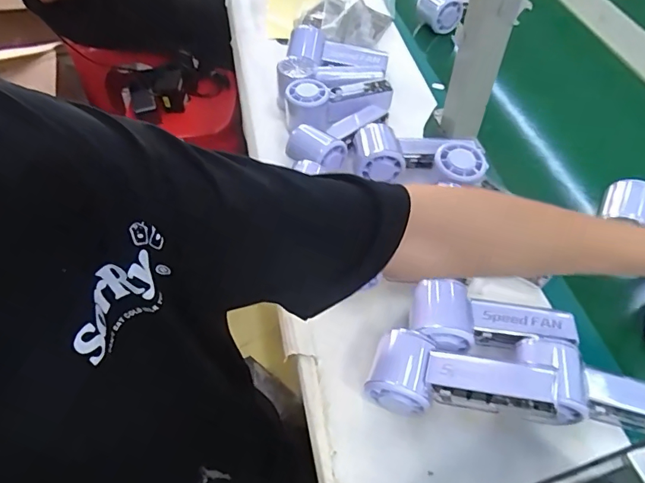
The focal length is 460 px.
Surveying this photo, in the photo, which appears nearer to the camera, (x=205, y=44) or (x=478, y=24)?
(x=478, y=24)

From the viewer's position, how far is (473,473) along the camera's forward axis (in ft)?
1.256

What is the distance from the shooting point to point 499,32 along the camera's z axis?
50.9 cm

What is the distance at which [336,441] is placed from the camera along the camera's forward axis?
402 millimetres

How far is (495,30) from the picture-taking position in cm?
50.8

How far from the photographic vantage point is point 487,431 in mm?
402

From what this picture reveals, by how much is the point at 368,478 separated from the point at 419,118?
50.6 centimetres

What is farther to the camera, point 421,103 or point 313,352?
point 421,103

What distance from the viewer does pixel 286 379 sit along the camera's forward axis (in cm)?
121.5

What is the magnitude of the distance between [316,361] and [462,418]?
14.3 cm

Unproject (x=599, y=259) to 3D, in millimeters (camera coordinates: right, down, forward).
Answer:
(208, 14, 345)

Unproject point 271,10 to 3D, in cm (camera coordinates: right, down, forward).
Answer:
(-9.7, -43.8, 87.0)

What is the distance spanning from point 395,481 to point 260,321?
0.877 metres

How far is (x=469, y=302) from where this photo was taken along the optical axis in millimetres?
432

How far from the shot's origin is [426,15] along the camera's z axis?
2.610ft

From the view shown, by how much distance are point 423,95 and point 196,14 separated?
0.818 meters

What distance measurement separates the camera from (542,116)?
966mm

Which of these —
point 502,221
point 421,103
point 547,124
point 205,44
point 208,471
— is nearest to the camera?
point 502,221

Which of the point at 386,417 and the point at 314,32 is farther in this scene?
the point at 314,32

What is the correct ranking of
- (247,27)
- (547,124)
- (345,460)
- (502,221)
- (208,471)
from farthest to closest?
(547,124) > (247,27) > (208,471) > (345,460) > (502,221)

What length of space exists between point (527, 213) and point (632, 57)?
0.714m

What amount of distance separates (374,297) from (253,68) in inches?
18.69

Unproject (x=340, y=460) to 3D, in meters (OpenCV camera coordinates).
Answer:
(0.015, 0.187, 0.393)
